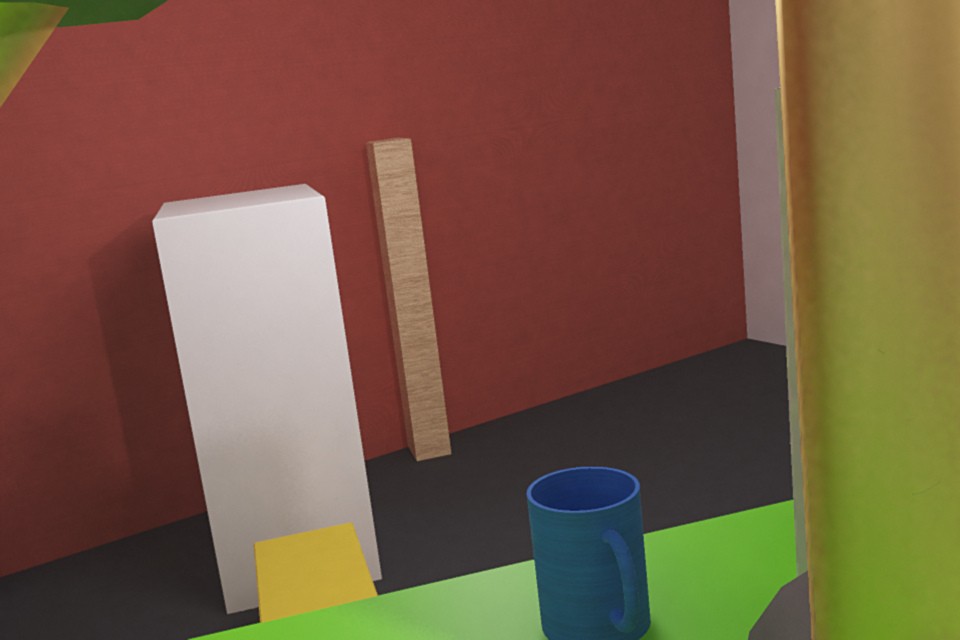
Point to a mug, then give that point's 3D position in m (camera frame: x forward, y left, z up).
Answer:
(589,554), at (0.712, -0.079, -0.168)

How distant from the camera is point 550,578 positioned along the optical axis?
0.732m

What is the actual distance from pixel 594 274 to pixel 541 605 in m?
3.677

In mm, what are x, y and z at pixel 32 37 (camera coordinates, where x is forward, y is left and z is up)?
(249, 112, 71)

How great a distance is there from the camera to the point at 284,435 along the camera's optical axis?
9.007 feet

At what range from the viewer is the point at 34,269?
3.157m

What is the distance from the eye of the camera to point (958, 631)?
1.020 ft

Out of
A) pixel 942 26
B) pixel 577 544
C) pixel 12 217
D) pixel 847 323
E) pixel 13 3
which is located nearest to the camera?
pixel 13 3

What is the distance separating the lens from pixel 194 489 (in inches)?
139.13

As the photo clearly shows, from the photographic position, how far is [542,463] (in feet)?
11.957

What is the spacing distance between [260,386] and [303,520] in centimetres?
41.2

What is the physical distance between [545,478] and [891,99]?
1.749 feet

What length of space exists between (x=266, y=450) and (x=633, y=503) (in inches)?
84.64

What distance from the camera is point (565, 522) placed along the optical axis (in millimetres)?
710

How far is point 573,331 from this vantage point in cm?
435.8

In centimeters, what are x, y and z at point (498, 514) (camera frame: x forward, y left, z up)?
(325.4, -6.1, -63.8)

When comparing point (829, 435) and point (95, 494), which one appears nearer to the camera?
point (829, 435)

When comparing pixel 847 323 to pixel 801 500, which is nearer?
pixel 847 323
